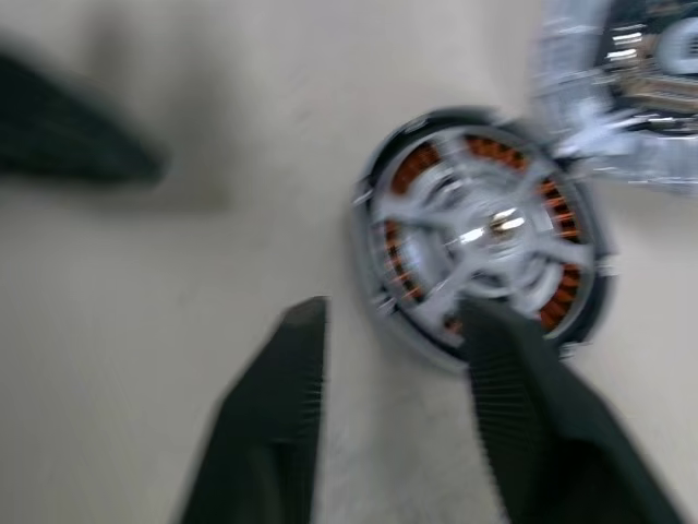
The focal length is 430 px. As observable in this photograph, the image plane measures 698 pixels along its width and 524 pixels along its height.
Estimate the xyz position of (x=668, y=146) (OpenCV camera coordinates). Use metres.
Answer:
(0.115, -0.043, 0.154)

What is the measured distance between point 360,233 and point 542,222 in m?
0.07

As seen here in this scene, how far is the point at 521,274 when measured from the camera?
0.476ft

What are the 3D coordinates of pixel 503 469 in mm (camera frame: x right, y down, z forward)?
(26, 35, 73)

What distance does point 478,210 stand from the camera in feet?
0.48

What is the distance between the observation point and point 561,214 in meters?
0.15

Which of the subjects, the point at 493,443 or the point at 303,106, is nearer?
the point at 493,443

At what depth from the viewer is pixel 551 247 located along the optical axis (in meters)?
0.15

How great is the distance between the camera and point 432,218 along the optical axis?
14.3 centimetres

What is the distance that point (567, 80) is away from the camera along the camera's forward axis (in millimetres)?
159

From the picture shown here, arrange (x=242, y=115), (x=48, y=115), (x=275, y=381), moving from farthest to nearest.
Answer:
1. (x=242, y=115)
2. (x=48, y=115)
3. (x=275, y=381)

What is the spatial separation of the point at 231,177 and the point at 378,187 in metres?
0.05

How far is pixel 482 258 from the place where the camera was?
14.3 centimetres

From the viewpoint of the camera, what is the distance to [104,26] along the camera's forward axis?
167 millimetres

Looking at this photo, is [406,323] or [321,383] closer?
[321,383]

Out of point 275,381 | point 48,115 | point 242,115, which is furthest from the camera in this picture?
point 242,115

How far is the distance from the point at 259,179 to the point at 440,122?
6.8cm

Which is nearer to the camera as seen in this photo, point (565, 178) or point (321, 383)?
point (321, 383)

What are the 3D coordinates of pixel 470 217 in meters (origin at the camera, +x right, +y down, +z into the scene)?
(0.041, -0.016, 0.146)

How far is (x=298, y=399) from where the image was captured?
0.06 m

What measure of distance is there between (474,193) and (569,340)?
0.06 metres

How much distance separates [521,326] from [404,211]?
7.3cm
